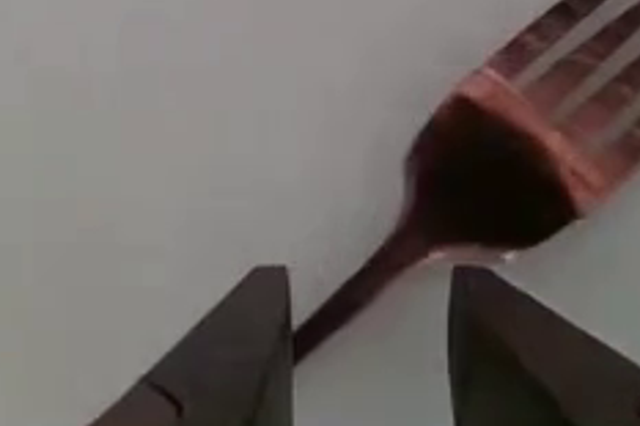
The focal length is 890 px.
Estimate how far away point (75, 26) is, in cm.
16.5
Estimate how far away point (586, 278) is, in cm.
14.5
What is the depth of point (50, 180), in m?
0.17
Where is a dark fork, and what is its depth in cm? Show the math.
Pixel: (526, 152)
Endpoints: (471, 77), (583, 212)
Size in pixels = sqrt((583 - 471)^2 + (212 - 77)^2) = 175 px
True size ≈ 2.7 cm
Distance = focal length * true size / size in pixels = 890 * 2.7 / 175 = 13.7 cm
